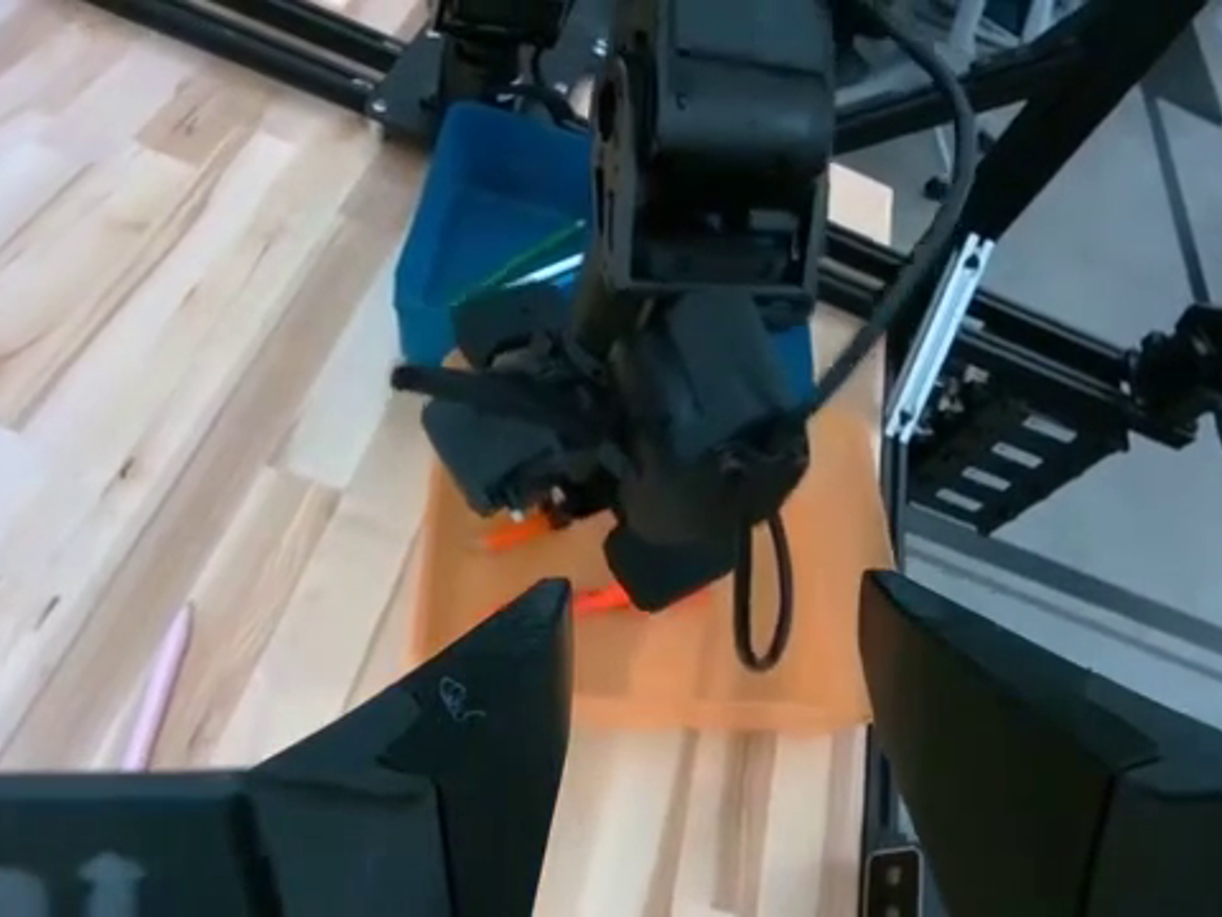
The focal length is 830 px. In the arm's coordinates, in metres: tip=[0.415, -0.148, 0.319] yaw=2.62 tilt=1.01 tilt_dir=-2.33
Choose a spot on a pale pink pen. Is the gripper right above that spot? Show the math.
Pale pink pen: pixel (174, 648)
Going straight down, the gripper lands at: (407, 912)
Offset right in the image ≈ -0.123 m
Offset up in the image ≈ 0.102 m
Image right, in the arm's axes = (cos(yaw), sin(yaw)) = (cos(2.62), sin(2.62)) = (-0.867, 0.498)
Image up, in the arm's axes = (-sin(yaw), cos(yaw)) = (-0.498, -0.867)
Move = offset right × image right + offset up × image up = -0.123 × (-0.867, 0.498) + 0.102 × (-0.498, -0.867) = (0.056, -0.150) m
Target = tip + move = (0.415, -0.148) + (0.056, -0.150) = (0.471, -0.298) m
Distance to move = √(0.056² + (-0.150)²) = 0.160 m
Lined up (within 0.02 m)? 0.160 ≥ 0.02, so no
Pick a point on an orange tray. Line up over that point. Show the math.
Orange tray: pixel (660, 676)
Going straight down, the gripper lands at: (407, 912)
Offset right in the image ≈ 0.115 m
Offset up in the image ≈ 0.118 m
Image right, in the arm's axes = (cos(yaw), sin(yaw)) = (cos(2.62), sin(2.62)) = (-0.867, 0.498)
Image up, in the arm's axes = (-sin(yaw), cos(yaw)) = (-0.498, -0.867)
Move = offset right × image right + offset up × image up = 0.115 × (-0.867, 0.498) + 0.118 × (-0.498, -0.867) = (-0.158, -0.045) m
Target = tip + move = (0.415, -0.148) + (-0.158, -0.045) = (0.257, -0.193) m
Distance to move = √((-0.158)² + (-0.045)²) = 0.164 m
Lined up already (within 0.02 m)? 0.164 ≥ 0.02, so no
